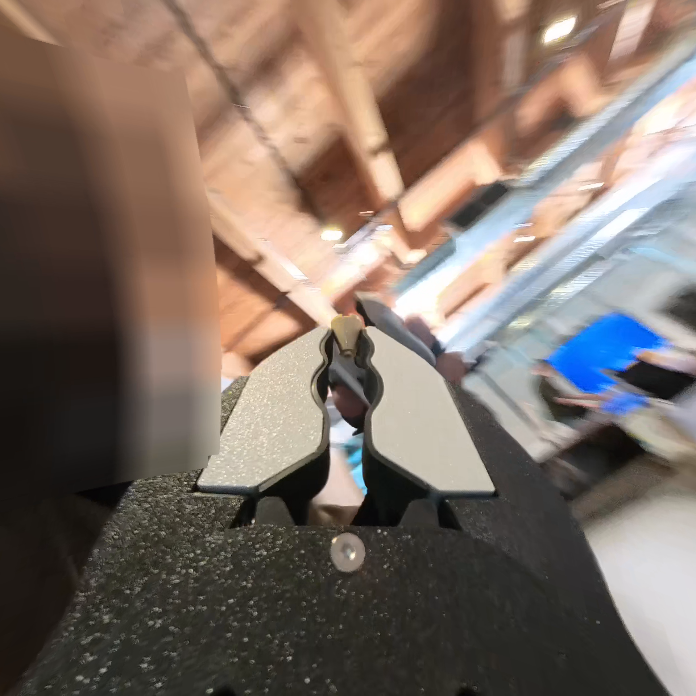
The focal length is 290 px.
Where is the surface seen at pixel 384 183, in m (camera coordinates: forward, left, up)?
(2.526, -0.318, 1.419)

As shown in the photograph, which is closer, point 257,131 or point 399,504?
point 399,504

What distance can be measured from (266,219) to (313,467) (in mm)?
2900

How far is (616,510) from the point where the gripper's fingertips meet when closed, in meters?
0.416

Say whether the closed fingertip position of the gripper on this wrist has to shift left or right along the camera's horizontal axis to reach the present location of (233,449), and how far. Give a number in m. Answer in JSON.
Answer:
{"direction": "left", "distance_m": 0.028}

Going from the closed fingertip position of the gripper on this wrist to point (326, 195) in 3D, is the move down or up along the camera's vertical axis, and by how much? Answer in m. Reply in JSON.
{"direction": "up", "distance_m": 1.427}

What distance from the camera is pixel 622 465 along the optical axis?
18.32 inches

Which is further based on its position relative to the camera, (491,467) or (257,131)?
(257,131)

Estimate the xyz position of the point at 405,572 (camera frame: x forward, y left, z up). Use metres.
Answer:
(0.048, -0.009, -0.037)

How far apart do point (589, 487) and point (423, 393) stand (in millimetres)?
576

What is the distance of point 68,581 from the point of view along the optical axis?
0.159 metres

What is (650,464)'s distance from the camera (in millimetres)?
343

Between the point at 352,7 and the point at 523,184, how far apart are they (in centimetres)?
198.6

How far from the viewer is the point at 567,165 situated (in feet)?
9.389

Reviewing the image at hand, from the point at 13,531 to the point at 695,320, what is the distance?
2497mm

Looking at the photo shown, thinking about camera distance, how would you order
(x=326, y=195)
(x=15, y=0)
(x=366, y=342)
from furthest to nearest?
(x=326, y=195)
(x=15, y=0)
(x=366, y=342)

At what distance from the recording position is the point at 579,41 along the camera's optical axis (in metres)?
2.258

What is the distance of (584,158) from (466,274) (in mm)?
1949

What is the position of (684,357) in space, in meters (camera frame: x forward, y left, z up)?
(2.621, -3.024, -0.083)

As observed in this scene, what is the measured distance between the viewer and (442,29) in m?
2.247

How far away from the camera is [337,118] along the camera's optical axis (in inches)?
91.22

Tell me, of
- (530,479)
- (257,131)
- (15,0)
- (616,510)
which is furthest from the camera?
(257,131)

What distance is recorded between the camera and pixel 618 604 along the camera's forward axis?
0.666 ft

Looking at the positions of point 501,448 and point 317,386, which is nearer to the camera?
point 501,448

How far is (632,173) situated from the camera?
14.595ft

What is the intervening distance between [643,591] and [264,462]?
11.50 inches

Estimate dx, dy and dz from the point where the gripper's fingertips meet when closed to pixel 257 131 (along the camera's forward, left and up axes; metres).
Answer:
(1.991, 0.659, 1.573)
